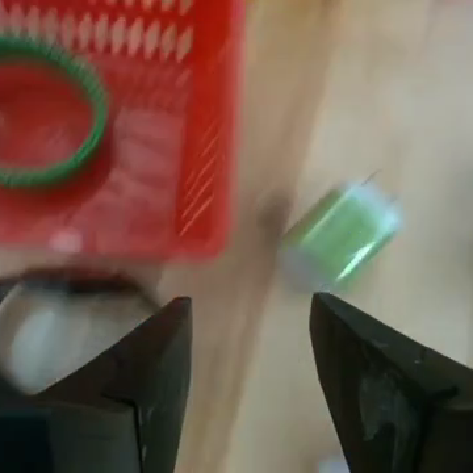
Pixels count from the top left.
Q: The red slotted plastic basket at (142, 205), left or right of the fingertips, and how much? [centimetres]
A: Roughly 4.1 centimetres to the left for the red slotted plastic basket at (142, 205).
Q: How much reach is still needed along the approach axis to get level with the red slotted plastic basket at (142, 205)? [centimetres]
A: 7.2 centimetres more.
